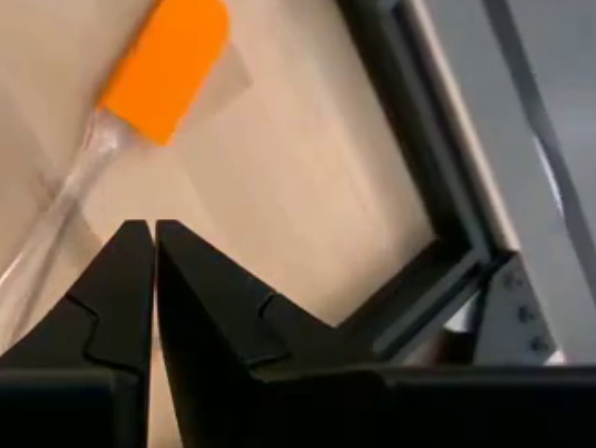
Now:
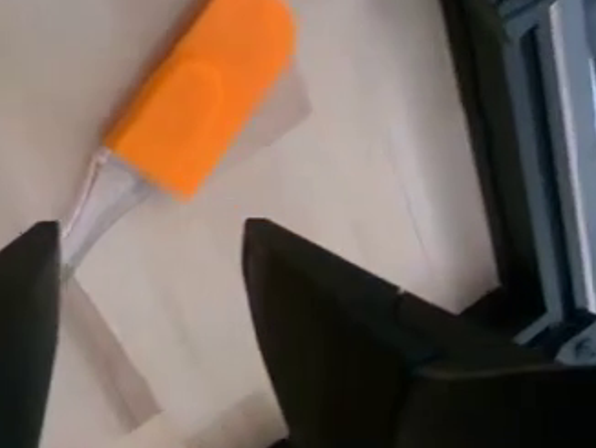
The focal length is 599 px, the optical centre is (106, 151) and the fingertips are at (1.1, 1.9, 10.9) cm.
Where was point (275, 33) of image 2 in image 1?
[214, 19]
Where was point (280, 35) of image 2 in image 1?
[219, 20]
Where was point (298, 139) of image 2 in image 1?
[246, 104]
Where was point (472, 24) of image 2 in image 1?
[357, 8]
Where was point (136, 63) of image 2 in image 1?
[115, 42]
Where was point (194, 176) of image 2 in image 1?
[168, 124]
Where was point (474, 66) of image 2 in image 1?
[366, 41]
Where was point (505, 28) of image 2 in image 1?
[377, 5]
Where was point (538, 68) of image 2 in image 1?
[412, 39]
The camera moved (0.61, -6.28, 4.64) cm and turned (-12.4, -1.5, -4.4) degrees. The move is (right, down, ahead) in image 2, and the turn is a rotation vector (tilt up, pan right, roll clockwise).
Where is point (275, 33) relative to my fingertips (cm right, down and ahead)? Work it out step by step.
In image 1: (214, 19)
Lens distortion: small
Without the rotation = (214, 19) rotated by (12.4, 1.5, 4.4) degrees = (255, -117)
Shift in y = -117 − 33 = -150 px
Pixels from centre = -117 − 151 = -268 px
Depth = (focal length × move down − pixels from centre × move ahead) ÷ shift = (599 × (-6.28) − (-268) × 4.64) ÷ (-150) = (-3761.72 − (-1243.52)) ÷ (-150) = -2518.2 ÷ (-150) = 16.8 cm
Right of the camera = (x − centre x) × depth ÷ focal length = (275 − 106) × 16.8 ÷ 599 = 4.7 cm
Down from the camera = (y − centre y) × depth ÷ focal length = (33 − 151) × 16.8 ÷ 599 = -3.3 cm
From the fingertips = (right, down, depth) − fingertips = (4.7, -3.3, 16.8) − (1.1, 1.9, 10.9) = (3.6, -5.2, 5.9) cm
Is that point where the fingertips would close? no
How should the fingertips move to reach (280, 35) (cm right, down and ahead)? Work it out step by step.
In image 1: (219, 20)
Lens distortion: small
Without the rotation = (219, 20) rotated by (12.4, 1.5, 4.4) degrees = (260, -115)
Shift in y = -115 − 35 = -150 px
Pixels from centre = -115 − 151 = -266 px
Depth = (focal length × move down − pixels from centre × move ahead) ÷ shift = (599 × (-6.28) − (-266) × 4.64) ÷ (-150) = (-3761.72 − (-1234.24)) ÷ (-150) = -2527.48 ÷ (-150) = 16.8 cm
Right of the camera = (x − centre x) × depth ÷ focal length = (280 − 106) × 16.8 ÷ 599 = 4.9 cm
Down from the camera = (y − centre y) × depth ÷ focal length = (35 − 151) × 16.8 ÷ 599 = -3.3 cm
From the fingertips = (right, down, depth) − fingertips = (4.9, -3.3, 16.8) − (1.1, 1.9, 10.9) = (3.8, -5.2, 5.9) cm
Is that point where the fingertips would close? no
